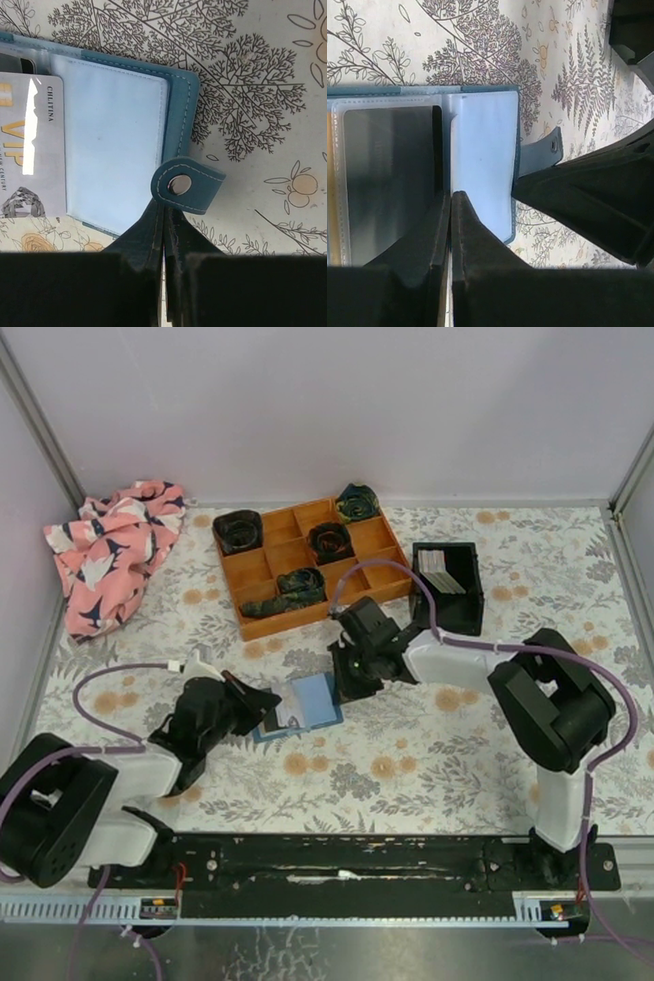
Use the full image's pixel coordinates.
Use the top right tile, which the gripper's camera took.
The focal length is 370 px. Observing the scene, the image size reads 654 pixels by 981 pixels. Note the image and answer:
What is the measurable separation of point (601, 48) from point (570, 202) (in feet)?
0.660

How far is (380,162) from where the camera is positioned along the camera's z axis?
147mm

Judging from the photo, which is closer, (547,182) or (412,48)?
(412,48)

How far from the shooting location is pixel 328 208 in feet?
0.430

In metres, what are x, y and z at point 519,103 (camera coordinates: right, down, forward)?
(0.019, -0.040, 0.248)

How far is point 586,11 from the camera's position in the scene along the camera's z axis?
0.327 m

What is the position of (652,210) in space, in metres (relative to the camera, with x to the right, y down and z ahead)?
(0.087, 0.025, 0.209)

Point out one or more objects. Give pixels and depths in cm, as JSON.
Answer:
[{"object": "grey card", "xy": [387, 173], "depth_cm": 15.1}]

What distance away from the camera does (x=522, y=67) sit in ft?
0.806

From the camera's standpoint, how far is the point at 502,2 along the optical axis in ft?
0.721

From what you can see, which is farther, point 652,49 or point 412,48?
point 652,49

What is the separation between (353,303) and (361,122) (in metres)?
0.115

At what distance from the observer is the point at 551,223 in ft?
1.023

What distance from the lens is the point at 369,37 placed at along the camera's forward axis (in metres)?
0.145

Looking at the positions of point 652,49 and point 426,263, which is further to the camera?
point 652,49

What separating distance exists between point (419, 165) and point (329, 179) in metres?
0.046

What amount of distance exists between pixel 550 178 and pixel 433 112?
0.090 metres

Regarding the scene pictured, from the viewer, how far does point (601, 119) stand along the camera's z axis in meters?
0.387
